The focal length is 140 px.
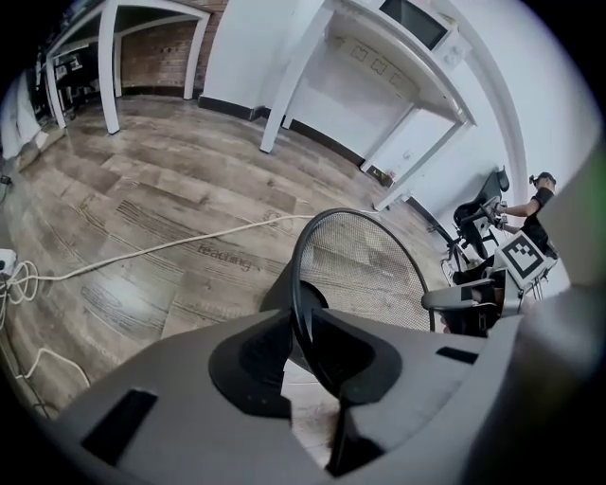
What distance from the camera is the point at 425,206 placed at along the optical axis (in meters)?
1.31

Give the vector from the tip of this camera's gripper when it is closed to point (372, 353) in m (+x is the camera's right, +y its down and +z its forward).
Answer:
(0.023, -0.005, -0.063)

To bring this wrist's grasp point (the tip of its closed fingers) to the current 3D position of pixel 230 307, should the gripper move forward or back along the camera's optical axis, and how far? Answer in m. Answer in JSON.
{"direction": "forward", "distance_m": 0.179}

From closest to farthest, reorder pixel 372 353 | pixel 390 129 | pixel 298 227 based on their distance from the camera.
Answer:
pixel 372 353 → pixel 298 227 → pixel 390 129

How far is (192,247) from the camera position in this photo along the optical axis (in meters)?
0.31

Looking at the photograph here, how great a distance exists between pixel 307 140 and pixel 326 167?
0.34 metres

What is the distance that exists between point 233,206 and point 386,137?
4.009 ft

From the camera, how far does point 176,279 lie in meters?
0.26

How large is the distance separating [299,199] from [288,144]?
1.641 ft

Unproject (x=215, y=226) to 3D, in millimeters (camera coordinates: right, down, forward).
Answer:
(-239, -36, 365)

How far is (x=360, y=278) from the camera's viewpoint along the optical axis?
49.8 cm

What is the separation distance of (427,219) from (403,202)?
1.866 feet

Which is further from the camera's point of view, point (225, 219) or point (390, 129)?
point (390, 129)

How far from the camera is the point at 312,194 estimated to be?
2.057ft

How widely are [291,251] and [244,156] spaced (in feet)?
1.60

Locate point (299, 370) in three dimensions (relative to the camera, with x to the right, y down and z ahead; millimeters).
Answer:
(-2, 306, 263)

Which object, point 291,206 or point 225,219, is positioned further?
point 291,206

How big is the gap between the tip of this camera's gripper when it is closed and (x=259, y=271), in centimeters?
27.7

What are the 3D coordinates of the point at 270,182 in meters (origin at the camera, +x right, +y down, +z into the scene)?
(-0.123, -0.234, 0.550)

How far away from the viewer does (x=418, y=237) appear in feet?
3.30

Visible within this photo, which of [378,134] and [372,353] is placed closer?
[372,353]

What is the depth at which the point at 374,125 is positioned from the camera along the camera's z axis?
84.2cm

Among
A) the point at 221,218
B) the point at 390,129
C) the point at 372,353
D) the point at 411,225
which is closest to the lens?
the point at 372,353

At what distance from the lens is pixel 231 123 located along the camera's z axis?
68.6cm

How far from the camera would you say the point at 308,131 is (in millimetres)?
966

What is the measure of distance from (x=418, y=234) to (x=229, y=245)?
140.3cm

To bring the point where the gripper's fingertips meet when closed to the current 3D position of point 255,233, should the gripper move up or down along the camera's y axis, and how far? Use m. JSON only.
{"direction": "up", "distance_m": 0.072}
